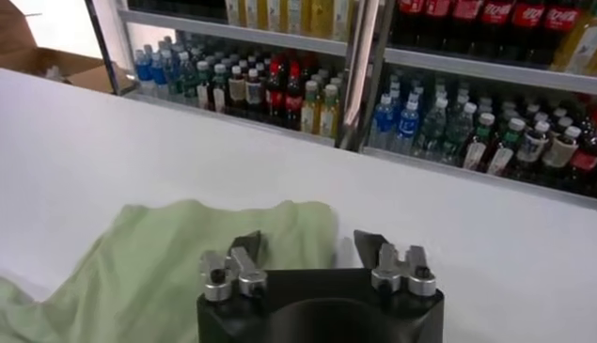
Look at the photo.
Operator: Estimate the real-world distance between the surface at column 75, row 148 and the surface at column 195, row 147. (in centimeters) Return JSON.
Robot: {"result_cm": 11.7}
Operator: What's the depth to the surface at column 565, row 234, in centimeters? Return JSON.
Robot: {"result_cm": 24.7}
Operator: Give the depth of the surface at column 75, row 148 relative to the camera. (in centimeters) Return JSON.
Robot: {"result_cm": 31.1}
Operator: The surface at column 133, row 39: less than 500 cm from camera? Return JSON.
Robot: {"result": true}
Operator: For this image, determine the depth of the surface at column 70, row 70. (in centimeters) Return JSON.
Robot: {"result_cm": 221.8}
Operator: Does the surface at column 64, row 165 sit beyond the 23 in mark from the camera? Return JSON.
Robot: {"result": false}
